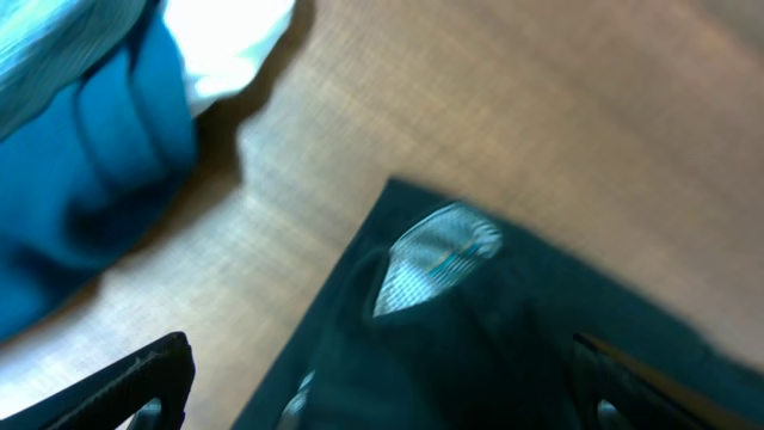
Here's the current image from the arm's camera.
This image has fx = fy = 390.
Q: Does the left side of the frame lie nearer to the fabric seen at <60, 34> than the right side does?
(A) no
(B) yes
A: (B)
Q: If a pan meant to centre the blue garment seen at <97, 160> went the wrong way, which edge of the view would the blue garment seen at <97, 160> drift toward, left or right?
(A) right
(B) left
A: (B)
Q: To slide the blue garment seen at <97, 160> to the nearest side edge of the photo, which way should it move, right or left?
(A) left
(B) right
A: (A)
